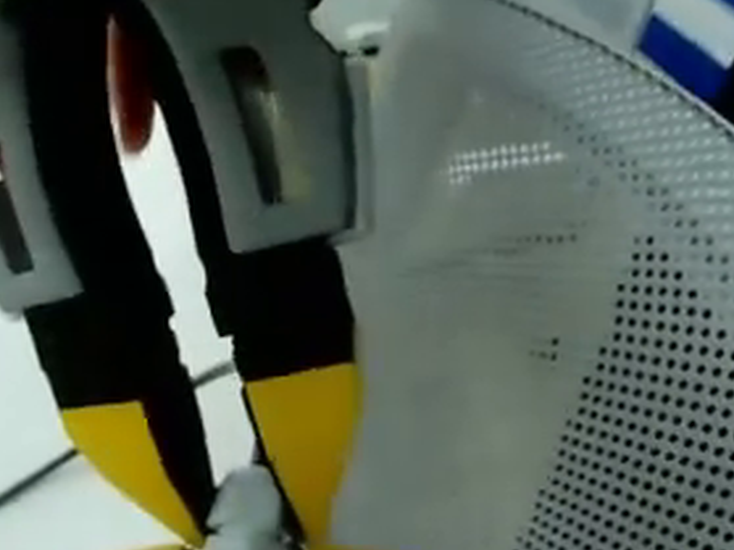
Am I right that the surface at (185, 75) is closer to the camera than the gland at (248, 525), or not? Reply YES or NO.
YES.
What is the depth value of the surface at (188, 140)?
8.9 centimetres.
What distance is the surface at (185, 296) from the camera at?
36.3 centimetres.
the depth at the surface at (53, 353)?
Looks like 9.6 centimetres.
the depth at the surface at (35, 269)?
Estimated at 9.0 centimetres.
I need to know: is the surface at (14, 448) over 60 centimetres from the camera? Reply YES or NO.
NO.
